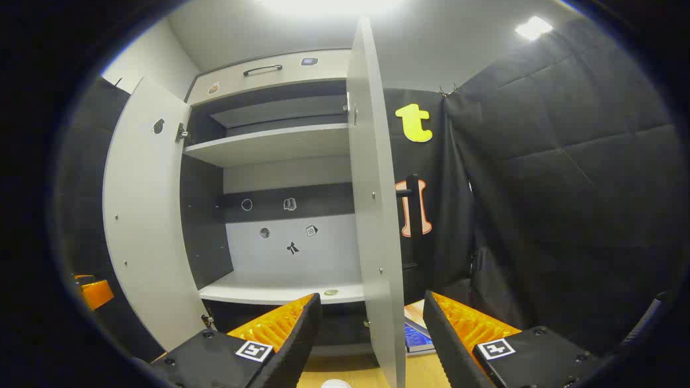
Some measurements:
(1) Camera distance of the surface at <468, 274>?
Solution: 91.2 cm
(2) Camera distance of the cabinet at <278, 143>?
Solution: 55.0 cm
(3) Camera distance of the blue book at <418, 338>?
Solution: 50.5 cm
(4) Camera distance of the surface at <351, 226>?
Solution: 71.7 cm
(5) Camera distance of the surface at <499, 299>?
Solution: 70.4 cm
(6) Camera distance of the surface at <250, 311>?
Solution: 63.4 cm
